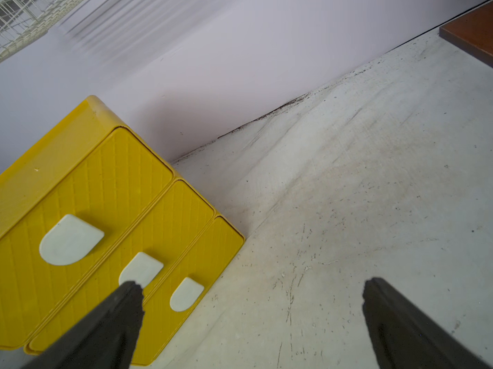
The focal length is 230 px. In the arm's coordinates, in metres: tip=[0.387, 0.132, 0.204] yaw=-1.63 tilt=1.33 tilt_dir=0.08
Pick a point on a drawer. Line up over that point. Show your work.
Drawer: at (12, 287)
Spot straight below the gripper: (354, 368)
Gap right in the image ~ -0.194 m
Gap up in the image ~ 0.030 m
Image right, in the arm's axes = (cos(yaw), sin(yaw)) = (cos(-1.63), sin(-1.63)) = (-0.059, -0.998)
Image up, in the arm's axes = (-sin(yaw), cos(yaw)) = (0.998, -0.059)
Move = gap right * image right + gap up * image up = -0.194 * (-0.059, -0.998) + 0.030 * (0.998, -0.059) = (0.041, 0.192) m
Target = tip + move = (0.387, 0.132) + (0.041, 0.192) = (0.428, 0.324) m
Length of the move = sqrt(0.041**2 + 0.192**2) = 0.196 m
Lined up before moving (within 0.02 m)? 0.196 >= 0.02, so no
